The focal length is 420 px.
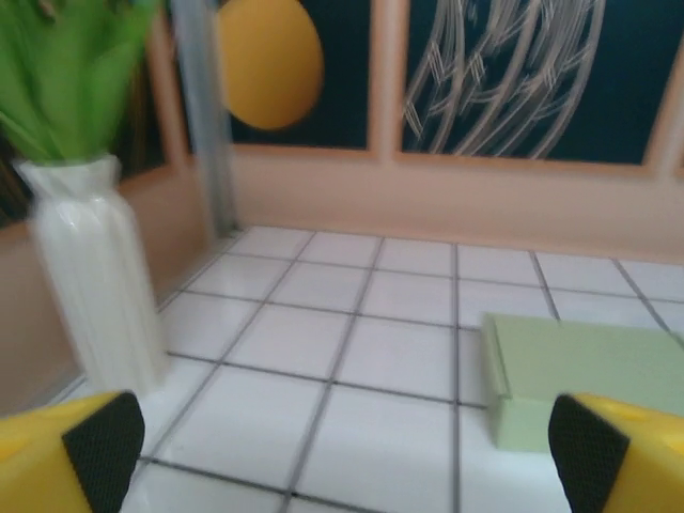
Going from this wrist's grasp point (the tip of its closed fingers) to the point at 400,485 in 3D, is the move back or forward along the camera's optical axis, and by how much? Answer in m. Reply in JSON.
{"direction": "forward", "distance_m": 0.167}

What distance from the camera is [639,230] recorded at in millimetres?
552

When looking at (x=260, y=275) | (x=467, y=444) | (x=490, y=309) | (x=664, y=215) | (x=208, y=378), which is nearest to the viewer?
(x=467, y=444)

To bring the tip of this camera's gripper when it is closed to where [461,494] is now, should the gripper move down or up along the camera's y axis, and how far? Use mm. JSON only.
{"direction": "down", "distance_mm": 110}

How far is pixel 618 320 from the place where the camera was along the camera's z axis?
42.1 cm

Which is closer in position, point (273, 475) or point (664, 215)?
point (273, 475)

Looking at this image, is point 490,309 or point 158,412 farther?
point 490,309

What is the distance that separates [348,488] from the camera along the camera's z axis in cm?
25.9

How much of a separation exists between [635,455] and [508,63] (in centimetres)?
54.4

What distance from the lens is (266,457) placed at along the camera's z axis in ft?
0.916

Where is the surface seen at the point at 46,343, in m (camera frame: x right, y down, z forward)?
(-0.258, 0.074, 0.368)

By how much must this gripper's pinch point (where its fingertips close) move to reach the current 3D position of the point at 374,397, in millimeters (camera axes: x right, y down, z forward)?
(25, 73, 235)

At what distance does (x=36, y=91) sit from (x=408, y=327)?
13.14 inches

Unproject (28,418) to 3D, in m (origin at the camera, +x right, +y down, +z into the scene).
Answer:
(-0.057, 0.029, 0.077)

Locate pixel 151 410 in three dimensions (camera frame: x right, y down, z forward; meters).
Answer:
(-0.142, 0.114, 0.315)

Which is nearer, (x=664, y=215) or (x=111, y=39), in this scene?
(x=111, y=39)

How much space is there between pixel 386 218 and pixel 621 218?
0.312 metres

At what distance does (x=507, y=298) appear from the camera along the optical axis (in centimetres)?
45.6

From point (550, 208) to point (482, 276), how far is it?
16.1 centimetres

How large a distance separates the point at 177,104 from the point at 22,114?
0.368m

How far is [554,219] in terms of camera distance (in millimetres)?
574

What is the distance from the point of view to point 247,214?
0.686 metres

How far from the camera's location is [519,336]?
331 mm

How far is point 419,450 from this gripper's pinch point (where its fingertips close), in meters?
0.219

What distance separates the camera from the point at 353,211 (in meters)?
0.639

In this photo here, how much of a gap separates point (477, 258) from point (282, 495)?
1.268ft

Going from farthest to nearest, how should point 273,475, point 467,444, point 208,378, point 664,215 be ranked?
point 664,215 > point 208,378 > point 467,444 > point 273,475
